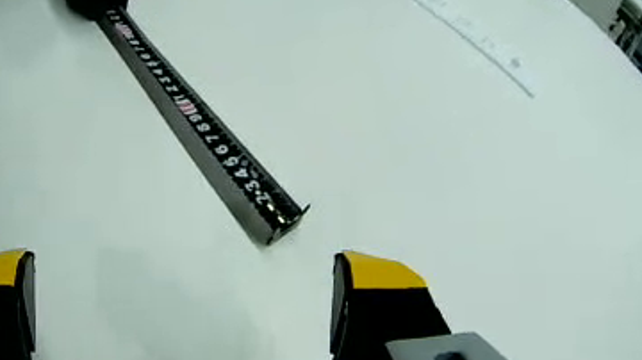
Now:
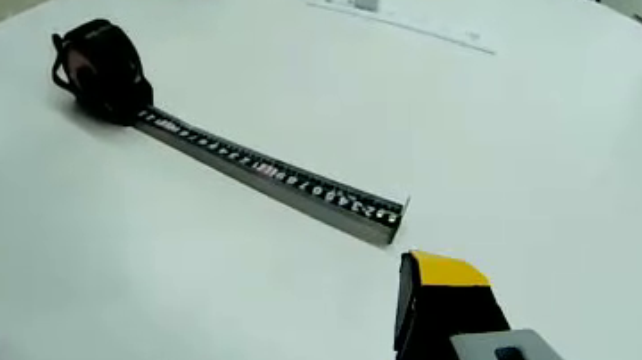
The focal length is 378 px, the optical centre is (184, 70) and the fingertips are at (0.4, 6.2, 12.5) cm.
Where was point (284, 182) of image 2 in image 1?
[195, 126]
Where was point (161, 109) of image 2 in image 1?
[129, 13]
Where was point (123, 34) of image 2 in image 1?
out of view
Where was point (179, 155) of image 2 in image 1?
[119, 62]
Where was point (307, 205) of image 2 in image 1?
[205, 161]
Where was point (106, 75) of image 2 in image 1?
out of view
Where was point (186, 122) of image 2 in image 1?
[143, 32]
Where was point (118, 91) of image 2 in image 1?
out of view
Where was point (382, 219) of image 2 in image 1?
[270, 214]
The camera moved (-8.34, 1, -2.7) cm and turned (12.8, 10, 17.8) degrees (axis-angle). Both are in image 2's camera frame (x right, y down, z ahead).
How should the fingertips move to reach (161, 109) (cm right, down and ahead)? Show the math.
Match in image 1: (129, 13)
Lens distortion: small
Corrected for the turn = (129, 13) rotated by (-12.8, -10, -17.8) degrees = (58, 127)
Parallax in x = 58 - 161 = -103 px
Pixels from centre = 58 - 184 = -126 px
Depth = (focal length * move right - pixels from centre * move ahead) / parallax = (378 * (-8.34) - (-126) * (-2.7)) / (-103) = (-3152.52 - 340.2) / (-103) = -3492.72 / (-103) = 33.9 cm
Right of the camera = (x - centre x) * depth / focal length = (161 - 184) * 33.9 / 378 = -2.1 cm
Down from the camera = (y - centre y) * depth / focal length = (109 - 70) * 33.9 / 378 = 3.5 cm
From the fingertips = (right, down, depth) - fingertips = (-2.1, 3.5, 33.9) - (0.4, 6.2, 12.5) = (-2.5, -2.7, 21.4) cm
Between the fingers? no
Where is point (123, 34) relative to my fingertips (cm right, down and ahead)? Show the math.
Match in image 1: out of view, so can't triangulate
Depth: about 32.7 cm
Right of the camera = (x - centre x) * depth / focal length = (123 - 184) * 32.7 / 378 = -5.3 cm
Down from the camera = (y - centre y) * depth / focal length = (34 - 70) * 32.7 / 378 = -3.1 cm
From the fingertips = (right, down, depth) - fingertips = (-5.3, -3.1, 32.7) - (0.4, 6.2, 12.5) = (-5.7, -9.3, 20.2) cm
Between the fingers? no
